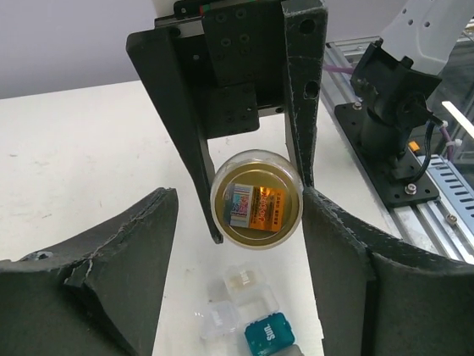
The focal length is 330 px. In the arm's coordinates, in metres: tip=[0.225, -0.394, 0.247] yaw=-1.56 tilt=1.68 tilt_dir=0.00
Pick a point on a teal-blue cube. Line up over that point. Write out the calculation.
Teal-blue cube: pixel (269, 335)
Spot straight below the gripper: (237, 196)
Offset right in the image ≈ 0.009 m
Offset up in the image ≈ 0.005 m (as if seen from straight overhead; perspective puts the point's pixel below the landing spot)
Image right, in the arm's axes = (cos(yaw), sin(yaw)) = (cos(-1.56), sin(-1.56)) = (0.011, -1.000)
Image up, in the arm's axes = (-sin(yaw), cos(yaw)) = (1.000, 0.011)
Move = offset right · image right + offset up · image up = 0.009 · (0.011, -1.000) + 0.005 · (1.000, 0.011) = (0.005, -0.009) m
New position = tip + move = (0.225, -0.394) + (0.005, -0.009) = (0.230, -0.403) m
Length of the move = √(0.005² + (-0.009)²) = 0.010 m
Lined up to begin with (within 0.02 m)? 0.010 < 0.02, so yes
